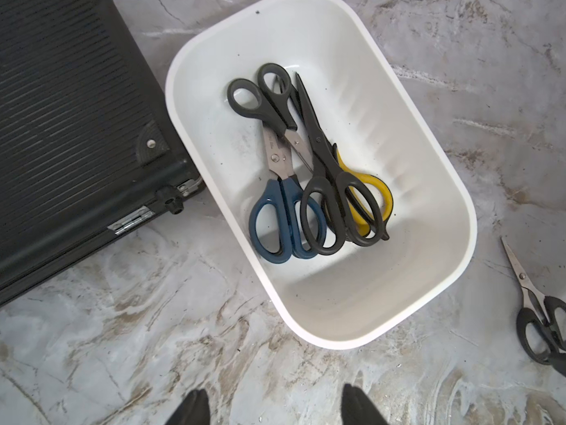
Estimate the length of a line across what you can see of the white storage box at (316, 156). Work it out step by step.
Physical size ≈ 24.4 cm
Edges: (233, 15), (410, 314)
Size in the image = √((410 - 233)² + (314 - 15)²) = 347 px
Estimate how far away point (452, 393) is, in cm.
24.9
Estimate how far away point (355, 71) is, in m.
0.24
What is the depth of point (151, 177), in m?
0.19
